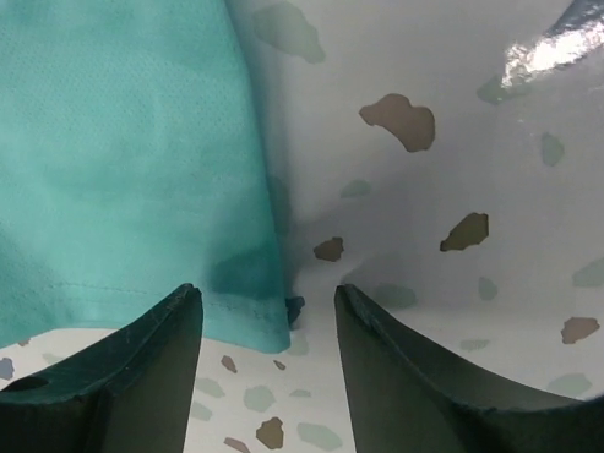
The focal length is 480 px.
Ignoring left-right and up-down, how far ahead of the fingers along the gripper's pointing direction is the teal fabric at pixel (x=67, y=172)? In millimeters, please. No need to be exact.
33 mm

Does the hand's line of travel pass the teal fabric at pixel (x=67, y=172) at a distance of 30 mm or less?
No

